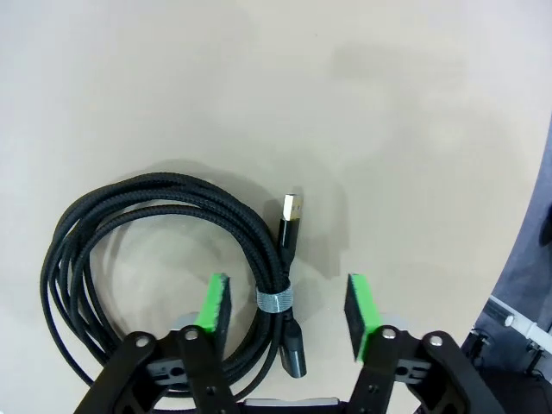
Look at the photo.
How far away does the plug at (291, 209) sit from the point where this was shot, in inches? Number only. 6.0
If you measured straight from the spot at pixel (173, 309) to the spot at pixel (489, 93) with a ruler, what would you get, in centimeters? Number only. 24.1
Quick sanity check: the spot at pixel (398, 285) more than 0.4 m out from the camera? no
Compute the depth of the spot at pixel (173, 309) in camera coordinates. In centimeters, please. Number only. 16.6
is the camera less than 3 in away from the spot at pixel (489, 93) no
